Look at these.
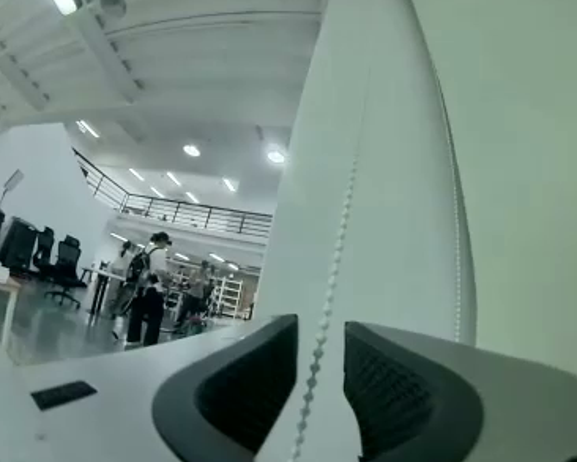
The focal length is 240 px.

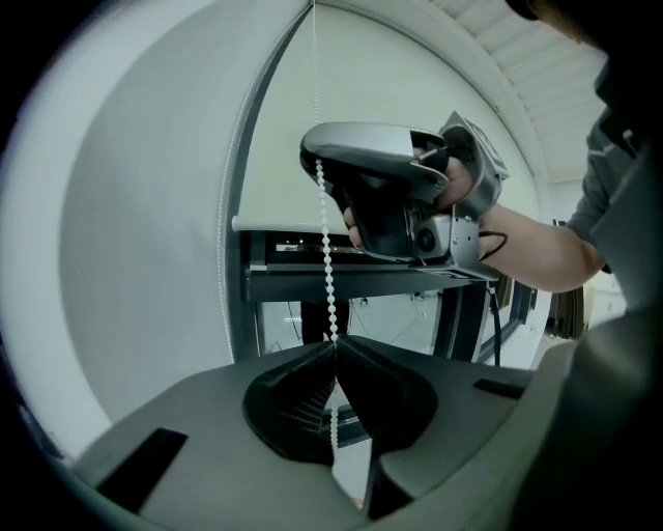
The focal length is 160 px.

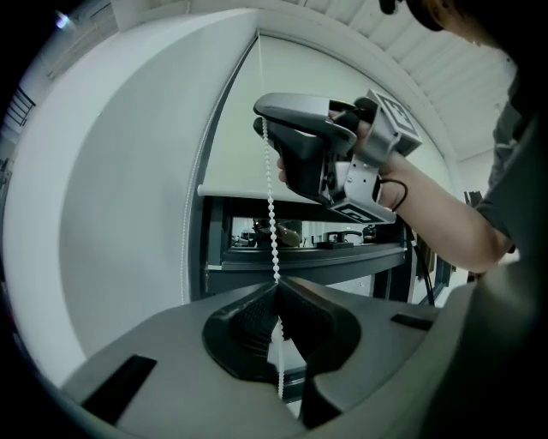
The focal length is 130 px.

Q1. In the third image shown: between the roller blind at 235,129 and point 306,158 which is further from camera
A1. The roller blind at 235,129.

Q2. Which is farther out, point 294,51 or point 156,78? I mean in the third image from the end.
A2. Point 156,78.

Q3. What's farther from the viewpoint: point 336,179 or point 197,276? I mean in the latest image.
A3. Point 197,276.

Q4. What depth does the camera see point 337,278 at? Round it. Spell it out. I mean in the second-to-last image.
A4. Thirty-four centimetres.

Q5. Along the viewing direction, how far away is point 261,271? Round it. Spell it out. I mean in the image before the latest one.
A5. Twenty-nine centimetres.

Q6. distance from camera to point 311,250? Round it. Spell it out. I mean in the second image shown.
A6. Thirty-two centimetres.

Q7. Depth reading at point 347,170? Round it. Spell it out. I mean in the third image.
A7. Ten centimetres.

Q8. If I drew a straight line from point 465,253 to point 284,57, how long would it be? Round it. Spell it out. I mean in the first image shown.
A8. One hundred sixty-six centimetres.

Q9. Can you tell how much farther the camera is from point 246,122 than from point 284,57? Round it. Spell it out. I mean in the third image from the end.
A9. Thirty-six centimetres.

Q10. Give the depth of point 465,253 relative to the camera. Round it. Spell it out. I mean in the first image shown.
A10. Twenty-two centimetres.

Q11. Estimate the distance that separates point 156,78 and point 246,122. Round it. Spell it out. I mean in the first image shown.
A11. Ninety-four centimetres.

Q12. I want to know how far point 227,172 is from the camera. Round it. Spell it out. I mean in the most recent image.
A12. Twenty-five centimetres.

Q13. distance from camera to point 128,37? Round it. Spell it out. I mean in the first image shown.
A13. One hundred thirty-one centimetres.

